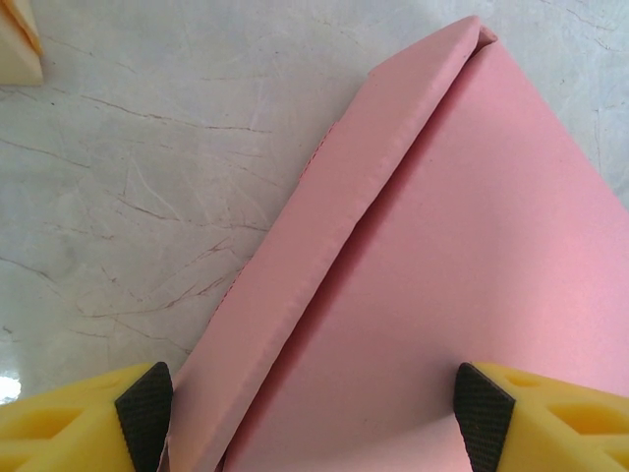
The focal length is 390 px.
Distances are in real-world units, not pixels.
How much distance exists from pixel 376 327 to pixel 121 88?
7.8 cm

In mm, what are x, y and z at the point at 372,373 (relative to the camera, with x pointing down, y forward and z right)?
(28, 80, 13)

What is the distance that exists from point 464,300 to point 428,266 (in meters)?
0.014

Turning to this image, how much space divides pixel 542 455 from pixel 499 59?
7.5 centimetres

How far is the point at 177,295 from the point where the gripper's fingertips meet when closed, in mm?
41

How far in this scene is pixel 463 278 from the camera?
86 mm

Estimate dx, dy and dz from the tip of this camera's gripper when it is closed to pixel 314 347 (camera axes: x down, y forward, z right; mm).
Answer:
(-14, -19, 0)

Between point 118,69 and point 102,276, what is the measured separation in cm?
4.9

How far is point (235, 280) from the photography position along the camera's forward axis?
10.4 cm

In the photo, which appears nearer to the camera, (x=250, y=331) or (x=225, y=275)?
(x=250, y=331)

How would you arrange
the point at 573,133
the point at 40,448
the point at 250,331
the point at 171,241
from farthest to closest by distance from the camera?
the point at 573,133 > the point at 171,241 > the point at 250,331 > the point at 40,448

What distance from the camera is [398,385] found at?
8.3 cm

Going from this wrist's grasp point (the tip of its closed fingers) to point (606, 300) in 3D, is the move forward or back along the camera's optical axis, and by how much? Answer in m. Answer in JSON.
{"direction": "forward", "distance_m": 0.018}

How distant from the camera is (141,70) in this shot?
0.089m

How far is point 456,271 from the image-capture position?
0.278 ft

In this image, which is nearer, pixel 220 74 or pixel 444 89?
pixel 444 89

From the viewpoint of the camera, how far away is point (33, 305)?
0.088m

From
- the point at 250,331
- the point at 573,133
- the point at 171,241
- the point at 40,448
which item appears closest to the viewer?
the point at 40,448

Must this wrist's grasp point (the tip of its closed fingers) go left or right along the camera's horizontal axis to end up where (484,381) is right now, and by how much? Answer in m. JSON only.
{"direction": "right", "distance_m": 0.035}

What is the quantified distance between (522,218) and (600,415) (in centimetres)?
4.3

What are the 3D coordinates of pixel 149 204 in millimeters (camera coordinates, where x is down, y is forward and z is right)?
(-8, 95, -39)

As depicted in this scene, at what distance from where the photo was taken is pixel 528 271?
0.309ft

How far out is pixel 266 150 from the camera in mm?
104

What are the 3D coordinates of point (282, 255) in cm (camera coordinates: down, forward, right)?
(0.4, 8.5, -0.6)

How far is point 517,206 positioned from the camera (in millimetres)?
89

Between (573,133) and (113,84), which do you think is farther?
(573,133)
